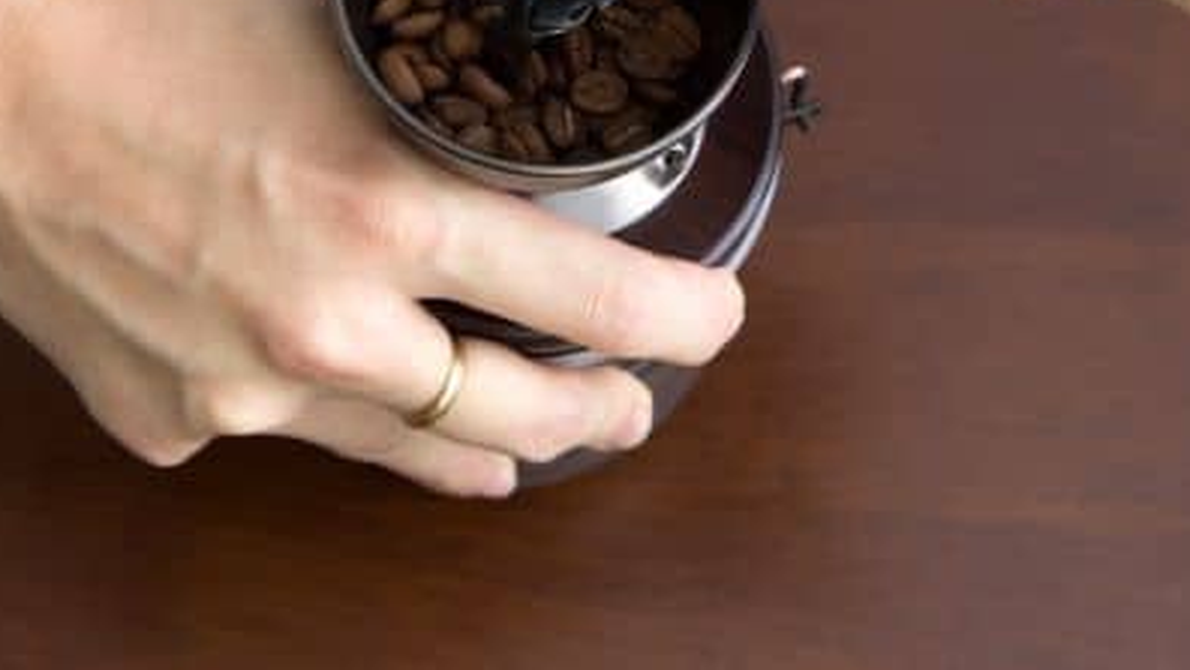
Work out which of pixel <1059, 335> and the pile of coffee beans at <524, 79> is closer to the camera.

I'd say the pile of coffee beans at <524, 79>.

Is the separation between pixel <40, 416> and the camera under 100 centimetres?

Yes

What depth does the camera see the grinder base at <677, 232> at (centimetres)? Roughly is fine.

Maybe 56 centimetres.

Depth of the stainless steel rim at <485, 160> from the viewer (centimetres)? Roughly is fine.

That's 50 centimetres.

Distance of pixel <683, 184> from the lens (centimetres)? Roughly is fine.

I'd estimate 57 centimetres.

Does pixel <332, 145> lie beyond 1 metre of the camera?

No

